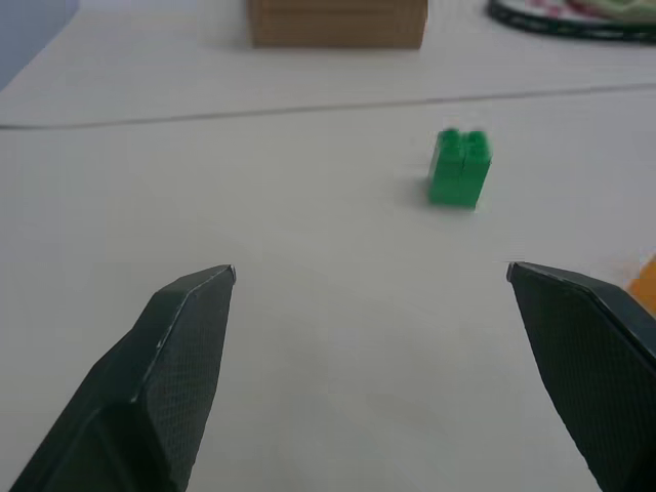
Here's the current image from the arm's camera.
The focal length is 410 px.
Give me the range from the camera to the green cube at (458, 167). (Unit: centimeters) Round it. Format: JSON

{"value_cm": 22}

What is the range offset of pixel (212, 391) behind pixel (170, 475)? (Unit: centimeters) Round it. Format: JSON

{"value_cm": 2}

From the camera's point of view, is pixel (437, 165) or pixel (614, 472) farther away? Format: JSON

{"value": "pixel (437, 165)"}

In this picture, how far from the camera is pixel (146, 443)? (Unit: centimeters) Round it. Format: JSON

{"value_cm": 6}

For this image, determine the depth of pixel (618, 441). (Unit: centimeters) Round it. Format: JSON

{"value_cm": 6}

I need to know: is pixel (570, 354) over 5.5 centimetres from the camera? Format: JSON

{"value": true}

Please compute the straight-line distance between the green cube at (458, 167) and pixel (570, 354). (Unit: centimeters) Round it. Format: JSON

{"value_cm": 16}

